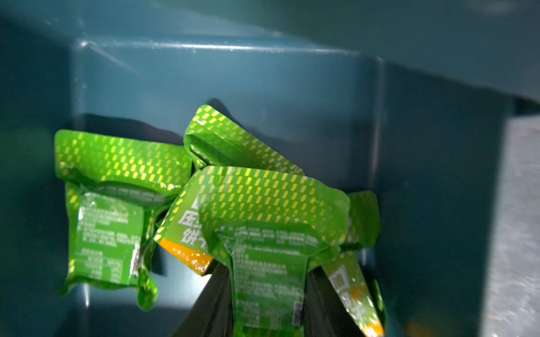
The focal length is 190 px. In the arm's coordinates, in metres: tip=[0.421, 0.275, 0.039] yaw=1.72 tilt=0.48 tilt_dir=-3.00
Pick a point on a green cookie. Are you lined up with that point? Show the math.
Green cookie: pixel (268, 233)
Spot straight below the gripper: (267, 271)
Gap right in the image ≈ 0.001 m
Gap up in the image ≈ 0.024 m
Image right, in the arm's axes = (cos(yaw), sin(yaw)) = (cos(1.72), sin(1.72)) = (-0.149, 0.989)
Image up, in the arm's axes = (-sin(yaw), cos(yaw)) = (-0.989, -0.149)
Move = gap right × image right + gap up × image up = 0.001 × (-0.149, 0.989) + 0.024 × (-0.989, -0.149) = (-0.024, -0.003) m
Target = tip + move = (0.421, 0.275) + (-0.024, -0.003) = (0.397, 0.272) m
Distance to move = √((-0.024)² + (-0.003)²) = 0.024 m
Lined up (within 0.02 m)? 0.024 ≥ 0.02, so no
